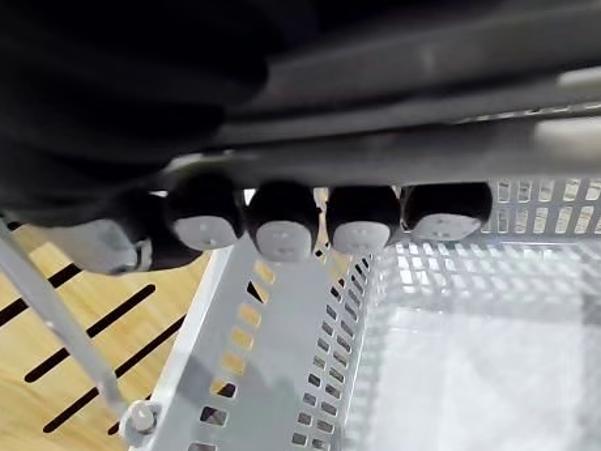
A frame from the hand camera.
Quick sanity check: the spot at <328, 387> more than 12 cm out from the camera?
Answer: Yes.
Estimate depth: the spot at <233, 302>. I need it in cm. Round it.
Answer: Close to 18 cm.
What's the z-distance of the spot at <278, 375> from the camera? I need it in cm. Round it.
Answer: I'd say 23 cm.
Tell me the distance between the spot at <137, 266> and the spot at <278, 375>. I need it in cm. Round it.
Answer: ~16 cm
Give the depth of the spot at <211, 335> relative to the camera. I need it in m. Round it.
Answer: 0.17 m, roughly.
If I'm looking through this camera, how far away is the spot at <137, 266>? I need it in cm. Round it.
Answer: I'd say 9 cm.
